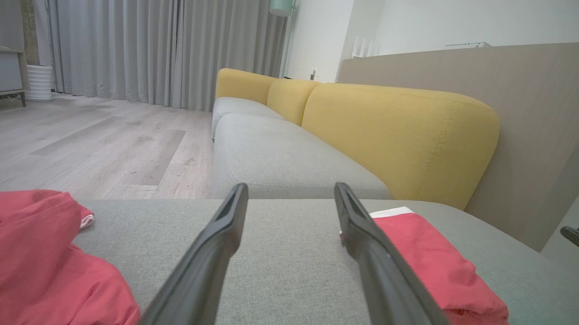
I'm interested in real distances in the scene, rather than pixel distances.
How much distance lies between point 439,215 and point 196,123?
247.6 cm

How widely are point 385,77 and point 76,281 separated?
154.2 cm

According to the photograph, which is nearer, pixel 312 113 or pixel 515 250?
pixel 515 250

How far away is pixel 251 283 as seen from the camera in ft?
0.755

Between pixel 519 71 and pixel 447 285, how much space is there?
3.034 feet

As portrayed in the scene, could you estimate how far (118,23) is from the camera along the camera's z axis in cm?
263.3

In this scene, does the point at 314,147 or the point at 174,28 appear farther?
the point at 174,28

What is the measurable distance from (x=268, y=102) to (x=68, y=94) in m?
2.590

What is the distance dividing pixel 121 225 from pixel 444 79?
1257 mm

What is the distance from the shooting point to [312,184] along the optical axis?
0.644 meters

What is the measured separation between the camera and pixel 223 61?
10.344ft

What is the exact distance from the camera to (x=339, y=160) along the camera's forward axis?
2.755 ft

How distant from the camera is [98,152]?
1.316 m

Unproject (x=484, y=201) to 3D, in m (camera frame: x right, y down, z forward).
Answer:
(0.720, 0.104, 0.794)

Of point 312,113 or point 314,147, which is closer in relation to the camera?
point 314,147

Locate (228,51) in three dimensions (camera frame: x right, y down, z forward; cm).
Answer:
(-87.6, -173.8, 312.6)

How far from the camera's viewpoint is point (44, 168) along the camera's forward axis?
103.2cm

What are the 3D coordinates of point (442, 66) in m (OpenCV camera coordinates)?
(0.703, -0.493, 0.992)

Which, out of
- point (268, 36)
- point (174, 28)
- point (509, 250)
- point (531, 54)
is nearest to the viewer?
point (509, 250)

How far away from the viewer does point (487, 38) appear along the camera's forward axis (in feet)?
3.325

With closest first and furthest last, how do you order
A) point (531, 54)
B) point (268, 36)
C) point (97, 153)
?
point (531, 54) < point (97, 153) < point (268, 36)

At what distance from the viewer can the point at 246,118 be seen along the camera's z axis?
129.8 centimetres

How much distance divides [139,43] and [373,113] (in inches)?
128.34
